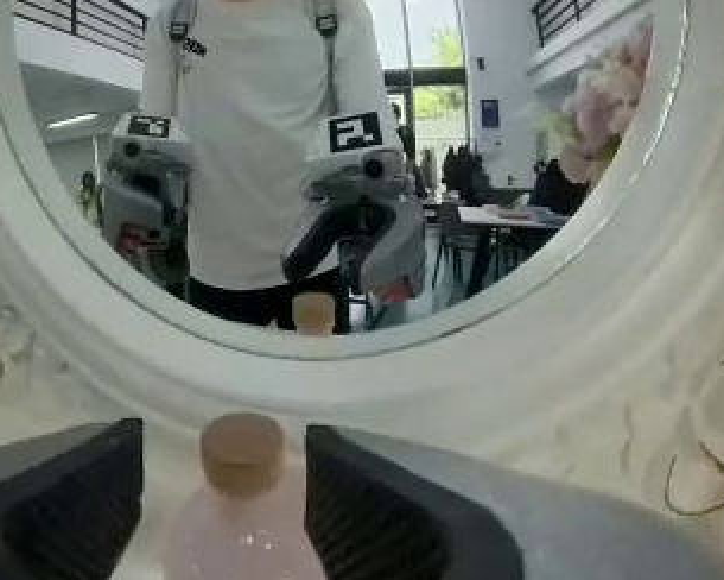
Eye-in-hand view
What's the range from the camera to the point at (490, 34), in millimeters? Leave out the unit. 4965
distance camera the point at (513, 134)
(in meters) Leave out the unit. 5.383
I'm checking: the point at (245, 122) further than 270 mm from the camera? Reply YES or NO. YES
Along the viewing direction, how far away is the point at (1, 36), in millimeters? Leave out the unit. 137
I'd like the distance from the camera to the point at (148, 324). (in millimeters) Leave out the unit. 179
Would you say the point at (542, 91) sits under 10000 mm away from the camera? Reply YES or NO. YES
